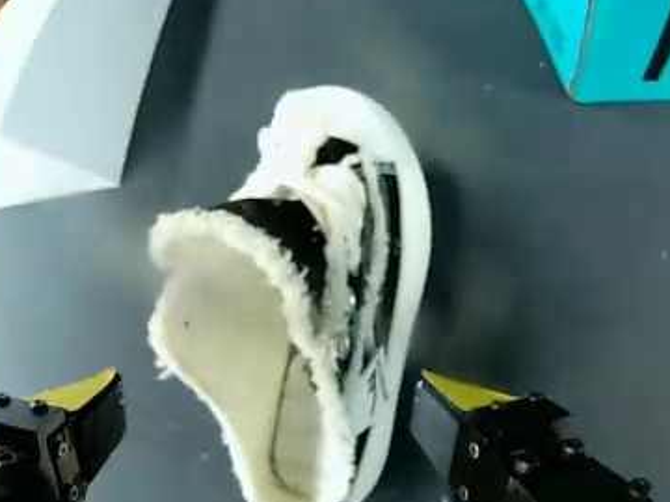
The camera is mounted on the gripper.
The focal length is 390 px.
> How far is the point at (187, 207) from where the picture was taken?
~303 millimetres
> If I drew a straight line from the point at (587, 199) to the point at (187, 207), how long would it be?
~290 millimetres
> What's the depth of the point at (26, 346) in this frame?
~363 millimetres
